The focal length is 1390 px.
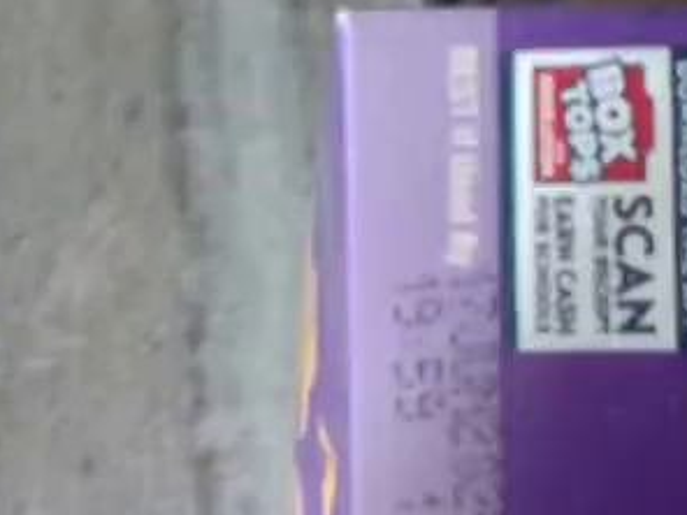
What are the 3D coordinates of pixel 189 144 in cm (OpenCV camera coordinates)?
(-4.9, -3.6, 44.9)

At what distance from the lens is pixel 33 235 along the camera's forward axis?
44.2 cm

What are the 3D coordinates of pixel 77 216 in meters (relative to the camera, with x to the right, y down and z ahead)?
(-0.085, -0.013, 0.444)

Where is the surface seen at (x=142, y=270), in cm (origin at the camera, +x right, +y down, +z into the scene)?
(-6.4, 0.4, 44.5)

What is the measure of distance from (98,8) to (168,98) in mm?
36

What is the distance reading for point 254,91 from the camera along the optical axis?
1.483 feet

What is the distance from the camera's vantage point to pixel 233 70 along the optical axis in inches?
17.78

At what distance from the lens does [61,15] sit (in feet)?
1.46

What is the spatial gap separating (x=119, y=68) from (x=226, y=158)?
0.147ft

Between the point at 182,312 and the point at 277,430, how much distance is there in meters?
0.05

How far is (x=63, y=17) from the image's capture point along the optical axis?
446mm

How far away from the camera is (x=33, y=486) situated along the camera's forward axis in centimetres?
43.8

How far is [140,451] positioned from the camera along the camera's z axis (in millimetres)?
443

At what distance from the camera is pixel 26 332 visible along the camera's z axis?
440mm

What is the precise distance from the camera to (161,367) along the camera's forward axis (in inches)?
17.50
